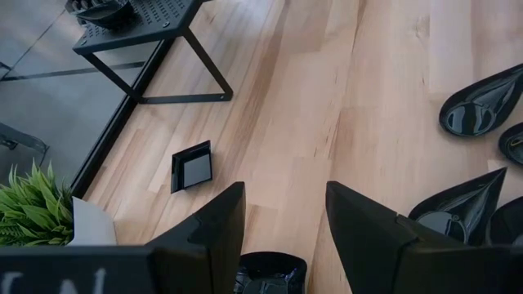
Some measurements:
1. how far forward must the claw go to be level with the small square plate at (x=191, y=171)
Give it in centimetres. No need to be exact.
23
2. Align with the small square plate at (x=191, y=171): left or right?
left
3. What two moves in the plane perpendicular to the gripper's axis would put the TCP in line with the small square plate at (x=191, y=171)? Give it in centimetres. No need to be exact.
left by 11, then down by 10
